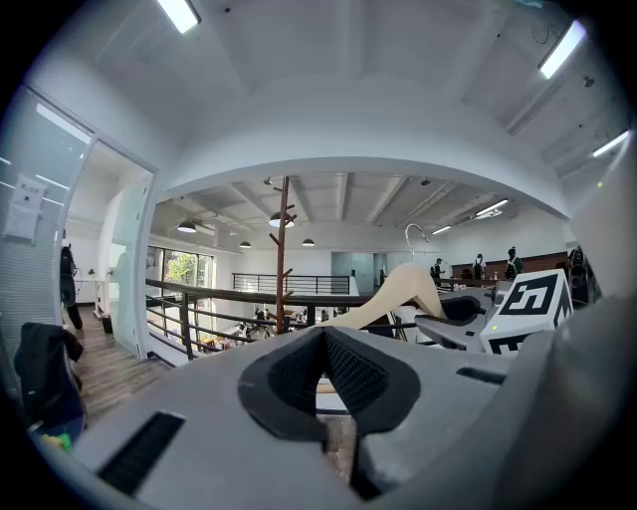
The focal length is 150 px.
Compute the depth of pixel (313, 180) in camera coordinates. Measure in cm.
384.2
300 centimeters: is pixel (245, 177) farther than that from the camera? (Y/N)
N.
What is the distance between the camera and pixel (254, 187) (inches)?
152.5
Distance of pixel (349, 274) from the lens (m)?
6.896
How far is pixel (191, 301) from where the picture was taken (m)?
4.957
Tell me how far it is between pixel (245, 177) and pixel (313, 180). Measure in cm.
272.3
